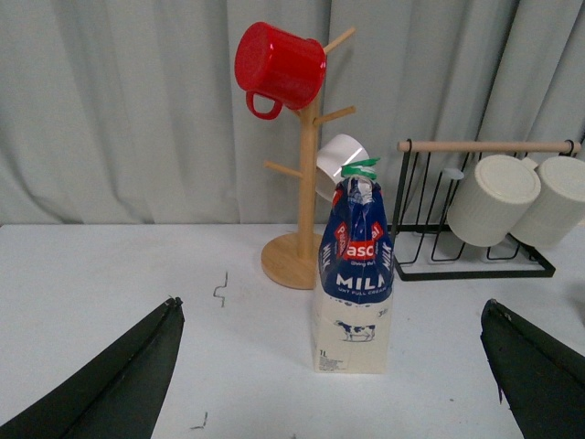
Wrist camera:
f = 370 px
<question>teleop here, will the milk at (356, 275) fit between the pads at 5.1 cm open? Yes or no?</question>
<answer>no</answer>
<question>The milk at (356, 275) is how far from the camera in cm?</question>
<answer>about 30.1 cm</answer>
